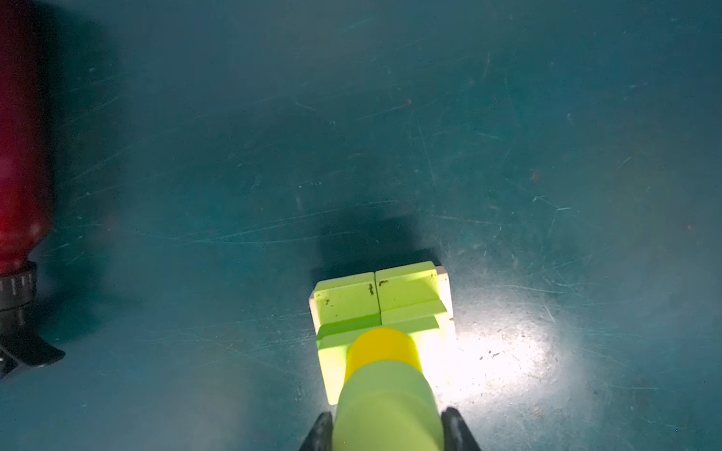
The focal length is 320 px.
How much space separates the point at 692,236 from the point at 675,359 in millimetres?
74

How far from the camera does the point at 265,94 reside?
0.171 meters

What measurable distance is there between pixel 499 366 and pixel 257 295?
152 millimetres

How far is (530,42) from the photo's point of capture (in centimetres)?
15.9

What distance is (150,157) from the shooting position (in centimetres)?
18.0

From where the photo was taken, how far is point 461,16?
0.523ft

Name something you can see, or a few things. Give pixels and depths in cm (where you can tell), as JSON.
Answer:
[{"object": "lime cylinder", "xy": [387, 425], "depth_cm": 8.2}, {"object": "yellow cylinder", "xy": [382, 347]}]

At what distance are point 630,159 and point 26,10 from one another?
297 millimetres

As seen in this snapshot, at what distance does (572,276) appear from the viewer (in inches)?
7.01

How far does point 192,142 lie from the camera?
178mm

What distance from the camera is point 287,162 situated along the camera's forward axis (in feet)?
0.579

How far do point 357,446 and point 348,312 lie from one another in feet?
0.240

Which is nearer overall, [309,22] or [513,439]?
[309,22]

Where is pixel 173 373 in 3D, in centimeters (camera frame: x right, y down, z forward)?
(-11.2, 8.4, 20.1)

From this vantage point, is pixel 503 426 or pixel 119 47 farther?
pixel 503 426

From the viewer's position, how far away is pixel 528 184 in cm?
17.1

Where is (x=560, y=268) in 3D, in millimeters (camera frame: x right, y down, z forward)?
(118, 24, 178)
